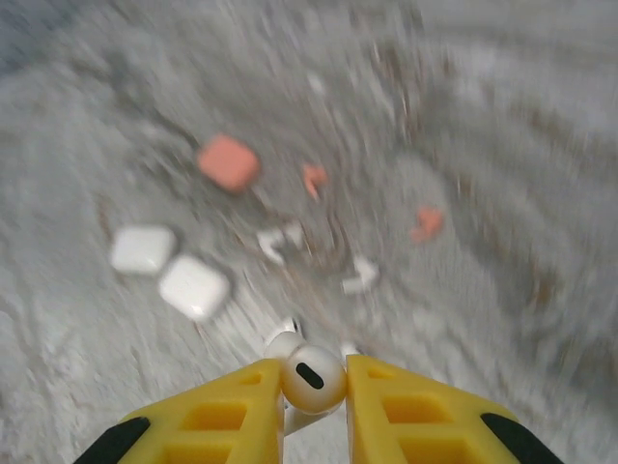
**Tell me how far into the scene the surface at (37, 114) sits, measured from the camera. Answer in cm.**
about 49.1 cm

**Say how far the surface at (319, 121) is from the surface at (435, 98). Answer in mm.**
about 116 mm

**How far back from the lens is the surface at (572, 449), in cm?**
about 22.9 cm

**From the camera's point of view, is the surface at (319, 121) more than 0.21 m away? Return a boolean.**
true

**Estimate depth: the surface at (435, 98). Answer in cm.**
about 36.8 cm

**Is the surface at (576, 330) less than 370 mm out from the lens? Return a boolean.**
true

